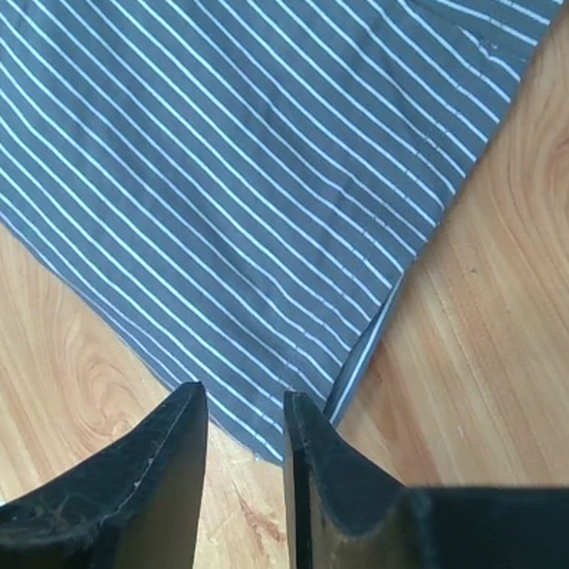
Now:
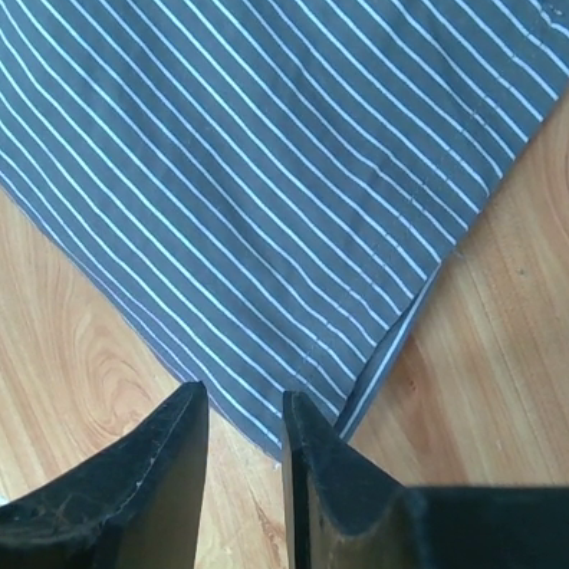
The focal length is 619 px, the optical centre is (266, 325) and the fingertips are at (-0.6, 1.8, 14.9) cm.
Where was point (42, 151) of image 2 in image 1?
[36, 188]
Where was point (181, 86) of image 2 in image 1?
[164, 126]
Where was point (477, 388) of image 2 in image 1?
[440, 382]
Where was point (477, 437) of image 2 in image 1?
[441, 425]
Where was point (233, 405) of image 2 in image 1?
[219, 408]
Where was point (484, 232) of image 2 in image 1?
[440, 239]
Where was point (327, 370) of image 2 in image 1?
[307, 375]
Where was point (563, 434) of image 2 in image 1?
[518, 417]
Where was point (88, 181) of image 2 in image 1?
[80, 213]
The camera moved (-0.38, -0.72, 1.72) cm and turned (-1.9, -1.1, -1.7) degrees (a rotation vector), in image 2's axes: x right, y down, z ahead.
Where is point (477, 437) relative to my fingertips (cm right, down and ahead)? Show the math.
In image 1: (441, 425)
Lens distortion: small
Corrected for the turn = (441, 425) rotated by (1.9, 1.1, 1.7) degrees = (450, 410)
Parallax in x = 450 - 477 = -27 px
Pixels from centre = 450 - 266 = 184 px
Depth = (focal length * move right - pixels from centre * move ahead) / parallax = (619 * (-0.38) - 184 * 1.72) / (-27) = (-235.22 - 316.48) / (-27) = -551.7 / (-27) = 20.4 cm
Right of the camera = (x - centre x) * depth / focal length = (477 - 266) * 20.4 / 619 = 7.0 cm
Down from the camera = (y - centre y) * depth / focal length = (437 - 325) * 20.4 / 619 = 3.7 cm
From the fingertips = (right, down, depth) - fingertips = (7.0, 3.7, 20.4) - (-0.6, 1.8, 14.9) = (7.6, 1.9, 5.5) cm
Would the fingertips close on that exact spot? no
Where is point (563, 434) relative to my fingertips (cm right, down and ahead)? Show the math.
In image 1: (518, 417)
Lens distortion: small
Corrected for the turn = (518, 417) rotated by (1.9, 1.1, 1.7) degrees = (528, 404)
Parallax in x = 528 - 563 = -35 px
Pixels from centre = 528 - 266 = 262 px
Depth = (focal length * move right - pixels from centre * move ahead) / parallax = (619 * (-0.38) - 262 * 1.72) / (-35) = (-235.22 - 450.64) / (-35) = -685.86 / (-35) = 19.6 cm
Right of the camera = (x - centre x) * depth / focal length = (563 - 266) * 19.6 / 619 = 9.4 cm
Down from the camera = (y - centre y) * depth / focal length = (434 - 325) * 19.6 / 619 = 3.5 cm
From the fingertips = (right, down, depth) - fingertips = (9.4, 3.5, 19.6) - (-0.6, 1.8, 14.9) = (10.0, 1.7, 4.7) cm
Would the fingertips close on that exact spot? no
